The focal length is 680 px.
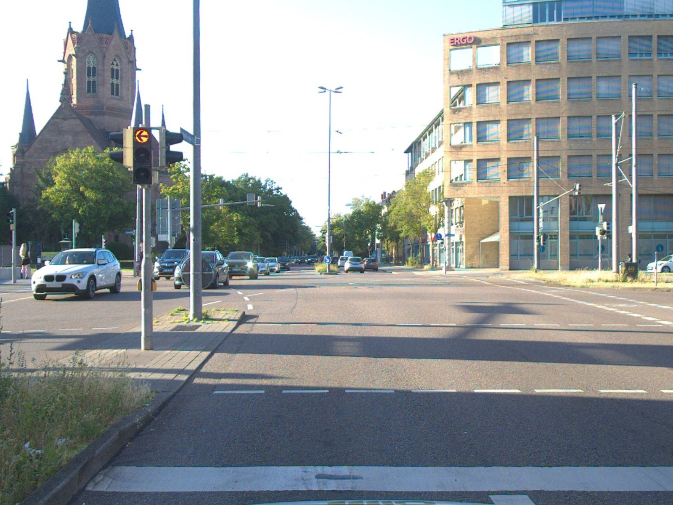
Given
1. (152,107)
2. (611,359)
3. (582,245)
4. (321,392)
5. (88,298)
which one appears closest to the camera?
(321,392)

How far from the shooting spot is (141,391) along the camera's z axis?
6.90 meters

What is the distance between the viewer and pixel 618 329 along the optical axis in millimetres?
12796

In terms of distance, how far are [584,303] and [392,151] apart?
13.6 meters

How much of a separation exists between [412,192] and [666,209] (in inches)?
1044

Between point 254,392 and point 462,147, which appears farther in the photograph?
point 462,147

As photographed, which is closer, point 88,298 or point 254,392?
point 254,392

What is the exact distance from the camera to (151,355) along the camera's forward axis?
9.73 m

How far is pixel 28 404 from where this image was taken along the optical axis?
213 inches

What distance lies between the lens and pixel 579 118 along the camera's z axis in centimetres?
6362

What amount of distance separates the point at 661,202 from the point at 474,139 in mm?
18236

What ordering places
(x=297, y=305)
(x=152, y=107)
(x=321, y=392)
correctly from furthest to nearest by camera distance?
(x=297, y=305), (x=152, y=107), (x=321, y=392)

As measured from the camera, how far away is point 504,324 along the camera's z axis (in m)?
13.5

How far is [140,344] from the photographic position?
10918mm

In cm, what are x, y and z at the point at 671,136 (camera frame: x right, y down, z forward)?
(3126, -1034, 6291)

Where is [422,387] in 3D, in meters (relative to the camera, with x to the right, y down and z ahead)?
(0.96, 1.43, 7.53)

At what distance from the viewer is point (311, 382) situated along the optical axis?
25.8 feet

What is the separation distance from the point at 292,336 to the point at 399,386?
4441 millimetres

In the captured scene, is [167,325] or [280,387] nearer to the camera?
[280,387]

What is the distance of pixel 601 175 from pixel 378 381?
6126cm

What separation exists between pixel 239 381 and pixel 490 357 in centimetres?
369

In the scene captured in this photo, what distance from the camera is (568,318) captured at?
14594 mm

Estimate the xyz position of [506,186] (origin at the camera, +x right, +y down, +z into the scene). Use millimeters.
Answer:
(16344, -6035, 65055)
